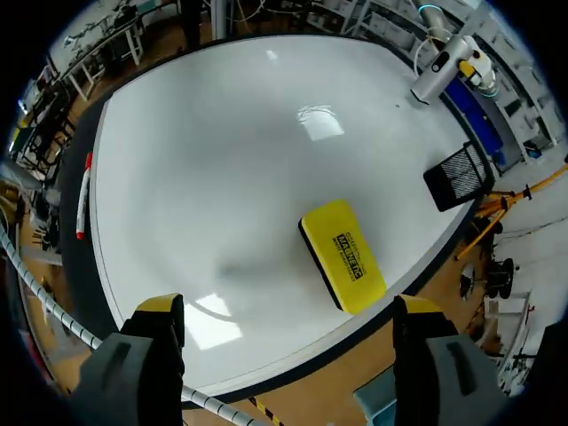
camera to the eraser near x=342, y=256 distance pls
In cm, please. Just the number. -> 16.2
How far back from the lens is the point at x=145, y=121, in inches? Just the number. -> 7.9
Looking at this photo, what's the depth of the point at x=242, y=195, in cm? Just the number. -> 19.2
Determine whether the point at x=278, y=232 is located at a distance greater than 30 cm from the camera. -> no
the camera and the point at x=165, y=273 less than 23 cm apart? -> yes
